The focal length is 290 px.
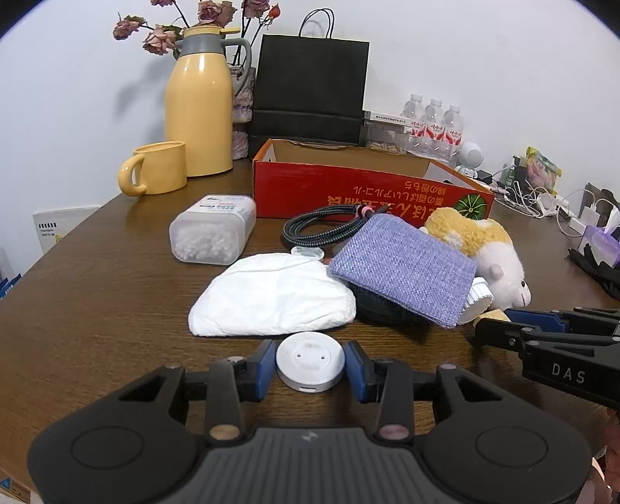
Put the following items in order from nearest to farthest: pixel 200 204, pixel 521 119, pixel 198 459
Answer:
pixel 198 459 → pixel 200 204 → pixel 521 119

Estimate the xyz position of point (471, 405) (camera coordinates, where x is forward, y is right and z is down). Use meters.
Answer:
(0.066, 0.045, 0.035)

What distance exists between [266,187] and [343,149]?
0.841 ft

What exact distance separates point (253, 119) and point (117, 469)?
2.264ft

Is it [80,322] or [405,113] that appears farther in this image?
[405,113]

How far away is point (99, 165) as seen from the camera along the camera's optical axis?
69.0cm

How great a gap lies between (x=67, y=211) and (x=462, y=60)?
55.13 inches

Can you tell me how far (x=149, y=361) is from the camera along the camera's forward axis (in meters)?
0.15

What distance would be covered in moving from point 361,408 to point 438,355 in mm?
73

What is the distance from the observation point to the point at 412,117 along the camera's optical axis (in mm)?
654

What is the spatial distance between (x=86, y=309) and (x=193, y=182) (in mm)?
351

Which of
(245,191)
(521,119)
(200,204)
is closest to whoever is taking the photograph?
(200,204)

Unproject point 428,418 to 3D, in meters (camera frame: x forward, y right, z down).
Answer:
(0.138, 0.066, 0.077)

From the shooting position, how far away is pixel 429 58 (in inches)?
22.63

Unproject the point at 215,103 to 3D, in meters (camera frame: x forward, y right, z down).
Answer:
(0.434, -0.174, -0.323)

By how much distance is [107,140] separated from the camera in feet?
2.13

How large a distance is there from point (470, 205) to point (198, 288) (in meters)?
0.35

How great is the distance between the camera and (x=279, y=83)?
1.782 feet

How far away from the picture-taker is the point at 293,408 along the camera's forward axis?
143 mm

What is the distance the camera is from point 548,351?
0.11 m

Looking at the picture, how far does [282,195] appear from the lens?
0.33 m

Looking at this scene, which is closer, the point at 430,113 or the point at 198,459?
the point at 198,459

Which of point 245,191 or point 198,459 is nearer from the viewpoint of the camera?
point 198,459
